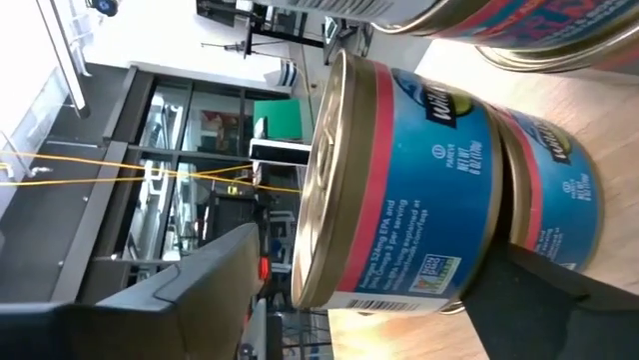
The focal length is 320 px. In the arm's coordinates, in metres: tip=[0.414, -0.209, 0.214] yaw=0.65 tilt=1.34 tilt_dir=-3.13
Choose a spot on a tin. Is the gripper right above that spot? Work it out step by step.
Tin: at (402, 191)
Where the gripper would land: (529, 239)
Offset right in the picture: about 0.037 m, after correcting for the viewing angle (in raw pixels, the point is left of the landing spot)
Offset up in the picture: about 0.007 m
Picture right, in the arm's axes = (cos(yaw), sin(yaw)) = (cos(0.65), sin(0.65)) = (0.796, 0.605)
Picture up, in the arm's axes = (-sin(yaw), cos(yaw)) = (-0.605, 0.796)
Move = offset right * picture right + offset up * picture up = 0.037 * (0.796, 0.605) + 0.007 * (-0.605, 0.796) = (0.025, 0.028) m
Goal = tip + move = (0.414, -0.209) + (0.025, 0.028) = (0.439, -0.181) m
Distance to move = sqrt(0.025^2 + 0.028^2) = 0.038 m
Lined up (within 0.02 m)? 0.038 >= 0.02, so no
